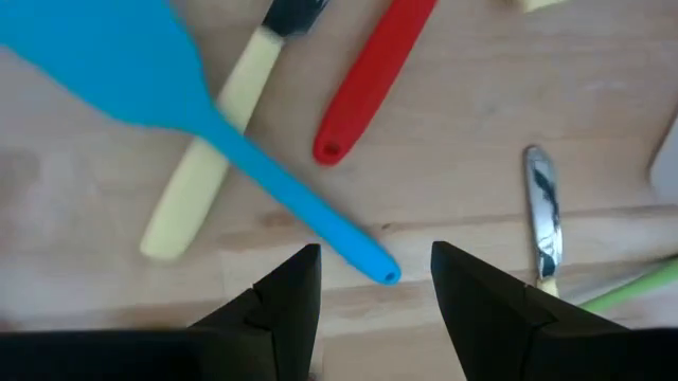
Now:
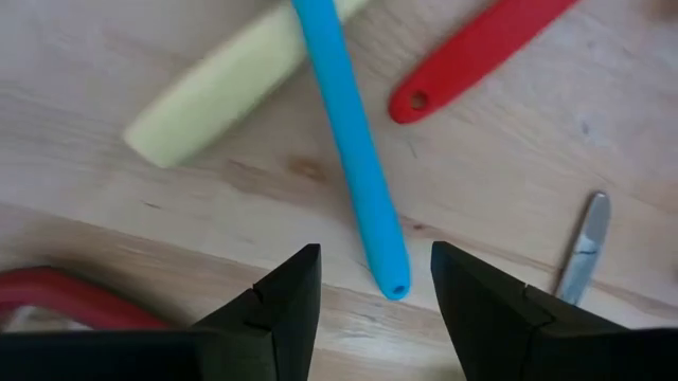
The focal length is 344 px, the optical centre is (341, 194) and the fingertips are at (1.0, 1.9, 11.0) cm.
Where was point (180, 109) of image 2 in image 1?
[168, 220]
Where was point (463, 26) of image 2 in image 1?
[342, 80]
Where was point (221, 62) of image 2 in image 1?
[178, 186]
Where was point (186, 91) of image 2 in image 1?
[166, 209]
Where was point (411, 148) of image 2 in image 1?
[347, 177]
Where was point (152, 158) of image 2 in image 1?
[164, 254]
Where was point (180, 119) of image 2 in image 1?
[171, 226]
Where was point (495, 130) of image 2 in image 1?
[410, 139]
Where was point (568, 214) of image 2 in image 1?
[512, 171]
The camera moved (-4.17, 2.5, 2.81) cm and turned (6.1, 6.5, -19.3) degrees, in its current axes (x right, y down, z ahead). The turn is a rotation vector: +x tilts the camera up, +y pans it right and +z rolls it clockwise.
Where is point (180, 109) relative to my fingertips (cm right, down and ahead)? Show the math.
In image 1: (168, 220)
Lens distortion: small
Without the rotation = (168, 220) rotated by (-6.1, -6.5, 19.3) degrees = (110, 189)
Disparity in y = 189 - 109 = 80 px
Pixels from centre = 189 - 194 = -5 px
Depth = (focal length * move down - pixels from centre * move ahead) / disparity = (344 * 2.5 - (-5) * 2.81) / 80 = (860 - (-14.05)) / 80 = 874.05 / 80 = 10.9 cm
Right of the camera = (x - centre x) * depth / focal length = (180 - 341) * 10.9 / 344 = -5.1 cm
Down from the camera = (y - centre y) * depth / focal length = (109 - 194) * 10.9 / 344 = -2.7 cm
Offset = (right, down, depth) - fingertips = (-5.1, -2.7, 10.9) - (1.0, 1.9, 11.0) = (-6.1, -4.6, -0.1) cm
Would closing now pinch that exact spot? no
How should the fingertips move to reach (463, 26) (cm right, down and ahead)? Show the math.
In image 1: (342, 80)
Lens distortion: small
Without the rotation = (342, 80) rotated by (-6.1, -6.5, 19.3) degrees = (335, 119)
Disparity in x = 335 - 463 = -128 px
Pixels from centre = 335 - 341 = -6 px
Depth = (focal length * move right - pixels from centre * move ahead) / disparity = (344 * (-4.17) - (-6) * 2.81) / (-128) = (-1434.48 - (-16.86)) / (-128) = -1417.62 / (-128) = 11.1 cm
Right of the camera = (x - centre x) * depth / focal length = (463 - 341) * 11.1 / 344 = 3.9 cm
Down from the camera = (y - centre y) * depth / focal length = (26 - 194) * 11.1 / 344 = -5.4 cm
Offset = (right, down, depth) - fingertips = (3.9, -5.4, 11.1) - (1.0, 1.9, 11.0) = (2.9, -7.3, 0.1) cm
Would closing now pinch that exact spot? no
